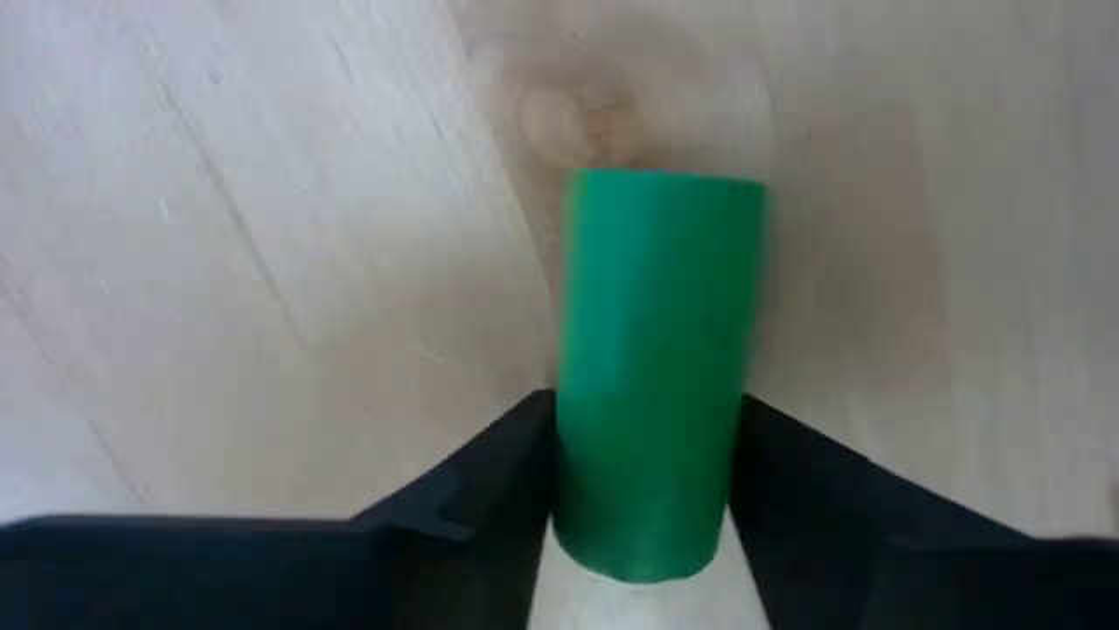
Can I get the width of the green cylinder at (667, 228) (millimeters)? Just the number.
28
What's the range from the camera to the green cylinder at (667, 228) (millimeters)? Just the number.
75
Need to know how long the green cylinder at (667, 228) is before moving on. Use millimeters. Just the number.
60
